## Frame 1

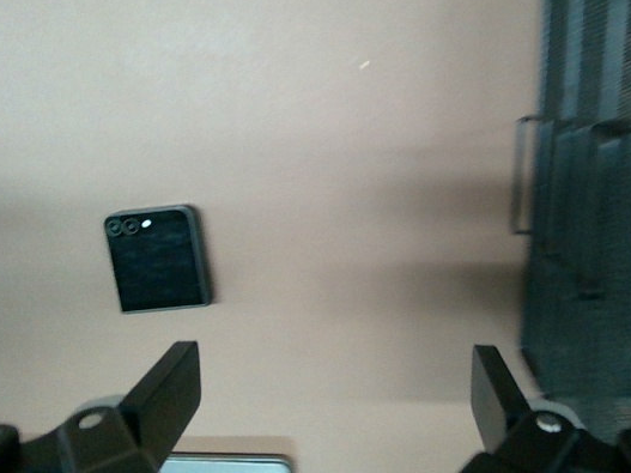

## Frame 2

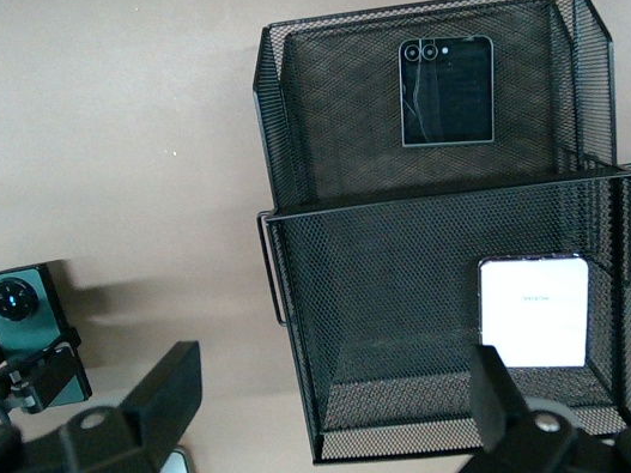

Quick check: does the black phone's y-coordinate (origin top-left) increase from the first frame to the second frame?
no
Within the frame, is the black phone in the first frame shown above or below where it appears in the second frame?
below
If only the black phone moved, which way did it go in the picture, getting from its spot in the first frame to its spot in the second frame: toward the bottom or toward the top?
toward the top
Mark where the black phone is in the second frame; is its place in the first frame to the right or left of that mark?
left
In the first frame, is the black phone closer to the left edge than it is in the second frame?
yes
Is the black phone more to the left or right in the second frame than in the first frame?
right
